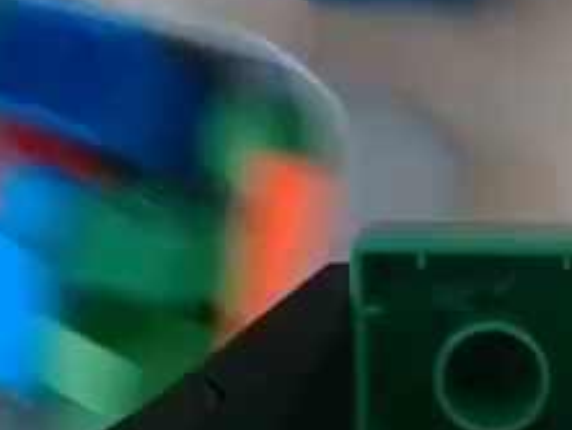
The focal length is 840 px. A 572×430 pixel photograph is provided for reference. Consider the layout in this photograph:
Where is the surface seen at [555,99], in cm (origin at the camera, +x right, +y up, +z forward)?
(7.2, 3.1, 21.5)

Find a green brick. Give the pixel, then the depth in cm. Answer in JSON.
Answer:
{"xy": [495, 374], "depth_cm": 9.2}

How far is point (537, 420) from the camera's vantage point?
0.089 metres

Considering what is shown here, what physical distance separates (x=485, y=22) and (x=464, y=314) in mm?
155

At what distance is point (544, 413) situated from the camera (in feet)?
0.293

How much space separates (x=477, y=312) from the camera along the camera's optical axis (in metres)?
0.090

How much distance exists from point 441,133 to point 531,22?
0.040 m

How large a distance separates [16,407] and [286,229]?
0.115 m

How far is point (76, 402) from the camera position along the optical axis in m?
0.228

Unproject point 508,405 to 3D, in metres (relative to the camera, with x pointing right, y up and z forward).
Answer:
(0.024, -0.020, 0.089)

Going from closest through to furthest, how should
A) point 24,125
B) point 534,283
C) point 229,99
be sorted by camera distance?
point 534,283 < point 229,99 < point 24,125

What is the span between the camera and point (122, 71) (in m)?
0.230

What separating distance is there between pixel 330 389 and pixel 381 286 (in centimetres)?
1.4

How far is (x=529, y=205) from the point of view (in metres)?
0.220

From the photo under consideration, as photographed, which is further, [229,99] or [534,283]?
[229,99]

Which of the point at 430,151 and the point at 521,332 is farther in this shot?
the point at 430,151

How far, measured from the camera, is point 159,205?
23.2 centimetres

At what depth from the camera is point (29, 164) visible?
24.6 centimetres
